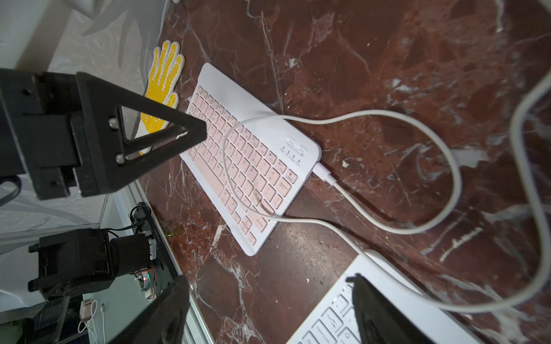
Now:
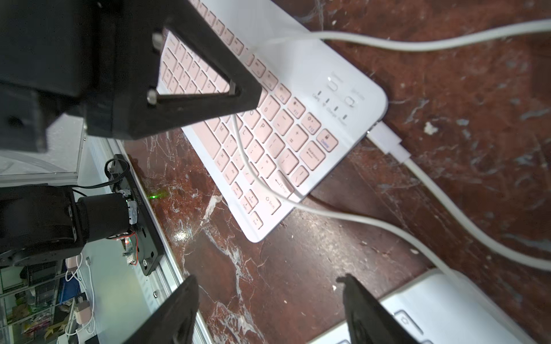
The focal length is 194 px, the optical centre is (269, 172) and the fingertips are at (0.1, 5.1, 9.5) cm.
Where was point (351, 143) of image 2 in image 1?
[304, 177]
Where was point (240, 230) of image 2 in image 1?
[240, 249]
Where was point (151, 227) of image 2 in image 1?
[168, 260]
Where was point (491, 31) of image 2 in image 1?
[361, 112]
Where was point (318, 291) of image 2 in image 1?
[298, 285]
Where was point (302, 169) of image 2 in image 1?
[278, 196]
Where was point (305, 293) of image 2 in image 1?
[290, 289]
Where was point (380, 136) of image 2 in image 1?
[319, 170]
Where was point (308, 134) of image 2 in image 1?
[280, 173]
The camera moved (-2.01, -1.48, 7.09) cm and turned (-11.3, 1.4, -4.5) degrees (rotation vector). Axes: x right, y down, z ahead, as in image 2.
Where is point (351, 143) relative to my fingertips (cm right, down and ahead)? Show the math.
Same point in image 1: (304, 177)
Lens distortion: small
With the camera's turn undone = (304, 177) rotated by (11.3, -1.4, 4.5) degrees = (301, 141)
Shift in x = 301 - 351 = -50 px
Pixels from centre = 301 - 269 = 32 px
Depth = (focal length * move right - pixels from centre * move ahead) / shift = (194 * (-2.01) - 32 * 7.09) / (-50) = (-389.94 - 226.88) / (-50) = -616.82 / (-50) = 12.3 cm
Right of the camera = (x - centre x) * depth / focal length = (351 - 269) * 12.3 / 194 = 5.2 cm
Down from the camera = (y - centre y) * depth / focal length = (143 - 172) * 12.3 / 194 = -1.8 cm
From the fingertips = (right, down, depth) - fingertips = (5.2, -1.8, 12.3) - (0.1, 5.1, 9.5) = (5.1, -6.9, 2.8) cm
Between the fingers? no
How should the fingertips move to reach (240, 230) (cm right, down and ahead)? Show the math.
Same point in image 1: (240, 249)
Lens distortion: small, but non-square pixels can throw off triangulation
Depth by eye ~ 19.3 cm
Right of the camera ~ -2.9 cm
Down from the camera ~ 5.4 cm
From the fingertips = (right, down, depth) - fingertips = (-2.9, 5.4, 19.3) - (0.1, 5.1, 9.5) = (-3.0, 0.3, 9.8) cm
Between the fingers? no
